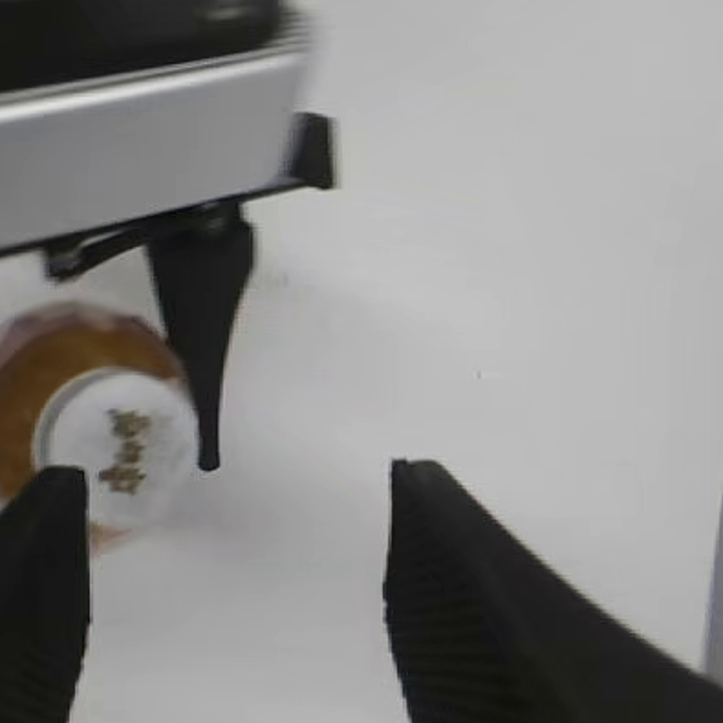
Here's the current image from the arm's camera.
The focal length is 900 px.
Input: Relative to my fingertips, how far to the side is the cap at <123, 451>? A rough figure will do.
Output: left by 2 cm
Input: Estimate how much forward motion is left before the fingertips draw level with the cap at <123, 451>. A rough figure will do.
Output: roughly 5 cm
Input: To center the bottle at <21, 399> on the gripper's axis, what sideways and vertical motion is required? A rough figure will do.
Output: left by 5 cm, down by 3 cm
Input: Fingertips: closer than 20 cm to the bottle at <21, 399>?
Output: yes
